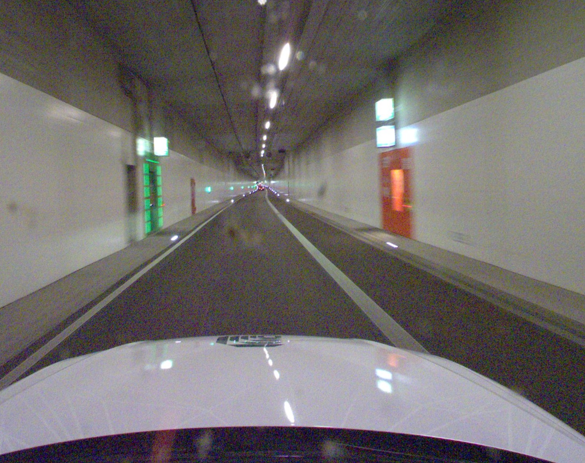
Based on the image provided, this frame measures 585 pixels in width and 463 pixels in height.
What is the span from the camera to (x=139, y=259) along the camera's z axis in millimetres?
8215

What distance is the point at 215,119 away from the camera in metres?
19.3

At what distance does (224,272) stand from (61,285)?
2681 millimetres

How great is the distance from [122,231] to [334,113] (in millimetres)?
13132

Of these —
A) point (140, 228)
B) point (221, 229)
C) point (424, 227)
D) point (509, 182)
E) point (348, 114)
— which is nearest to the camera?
point (509, 182)

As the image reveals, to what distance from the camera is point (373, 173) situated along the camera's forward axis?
14.2 metres

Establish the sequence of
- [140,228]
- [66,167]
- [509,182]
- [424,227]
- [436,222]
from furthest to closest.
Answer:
[140,228], [424,227], [436,222], [509,182], [66,167]

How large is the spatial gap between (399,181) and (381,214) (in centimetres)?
180

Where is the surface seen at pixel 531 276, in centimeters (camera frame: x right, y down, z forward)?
(362, 64, 677)

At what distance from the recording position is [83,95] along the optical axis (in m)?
7.18

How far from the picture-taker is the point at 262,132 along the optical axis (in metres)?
24.0

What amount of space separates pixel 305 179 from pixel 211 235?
20437 mm

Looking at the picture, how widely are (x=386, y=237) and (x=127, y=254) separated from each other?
708 cm

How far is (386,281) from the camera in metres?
6.71

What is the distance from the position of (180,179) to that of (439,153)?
11.9 meters

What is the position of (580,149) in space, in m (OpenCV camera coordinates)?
(3.67, -1.08, 5.57)

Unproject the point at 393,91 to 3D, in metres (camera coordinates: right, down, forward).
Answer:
(2.92, -4.07, 11.76)

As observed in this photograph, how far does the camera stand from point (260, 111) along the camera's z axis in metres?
17.1

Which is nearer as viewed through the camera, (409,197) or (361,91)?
(409,197)

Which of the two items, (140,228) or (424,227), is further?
(140,228)

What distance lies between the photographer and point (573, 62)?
5454 mm

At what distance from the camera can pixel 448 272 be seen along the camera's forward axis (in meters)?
7.35

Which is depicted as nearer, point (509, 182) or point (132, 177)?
point (509, 182)
